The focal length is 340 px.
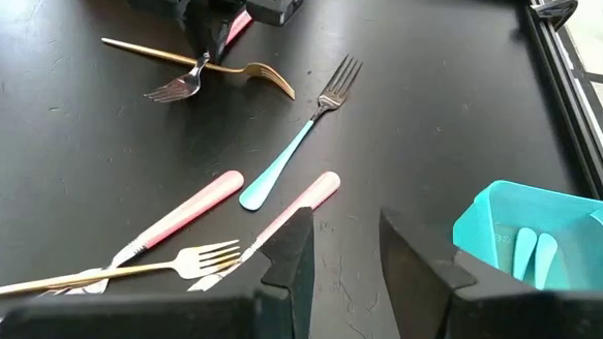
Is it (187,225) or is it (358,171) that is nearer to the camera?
(187,225)

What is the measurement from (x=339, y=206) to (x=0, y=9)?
0.423 meters

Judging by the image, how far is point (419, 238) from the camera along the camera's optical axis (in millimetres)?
80

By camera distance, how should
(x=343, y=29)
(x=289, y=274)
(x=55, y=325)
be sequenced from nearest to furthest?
(x=55, y=325), (x=289, y=274), (x=343, y=29)

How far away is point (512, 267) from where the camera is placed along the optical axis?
30.0 centimetres

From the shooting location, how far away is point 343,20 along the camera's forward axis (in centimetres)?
45.3

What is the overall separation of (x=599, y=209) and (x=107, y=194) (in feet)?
1.382

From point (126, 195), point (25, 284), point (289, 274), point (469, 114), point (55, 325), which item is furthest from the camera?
point (469, 114)

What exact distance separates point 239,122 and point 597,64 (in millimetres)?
2367

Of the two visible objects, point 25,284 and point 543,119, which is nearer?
point 25,284

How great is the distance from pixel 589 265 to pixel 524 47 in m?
0.336

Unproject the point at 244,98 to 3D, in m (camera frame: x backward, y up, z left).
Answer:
(-0.361, 0.075, 0.060)

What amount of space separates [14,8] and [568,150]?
656mm

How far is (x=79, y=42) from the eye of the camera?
36.8 cm

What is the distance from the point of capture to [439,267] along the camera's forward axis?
0.217 ft

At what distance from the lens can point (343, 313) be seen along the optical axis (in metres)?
0.271

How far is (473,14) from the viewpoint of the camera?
0.506m

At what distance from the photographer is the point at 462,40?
469 mm

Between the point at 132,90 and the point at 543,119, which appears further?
the point at 543,119

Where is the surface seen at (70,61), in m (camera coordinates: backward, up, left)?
(-0.354, 0.112, 0.239)

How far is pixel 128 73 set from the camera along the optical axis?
35.6cm

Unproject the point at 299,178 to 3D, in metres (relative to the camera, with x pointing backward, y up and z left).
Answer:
(-0.323, -0.008, 0.002)

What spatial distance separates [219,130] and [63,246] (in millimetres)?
161
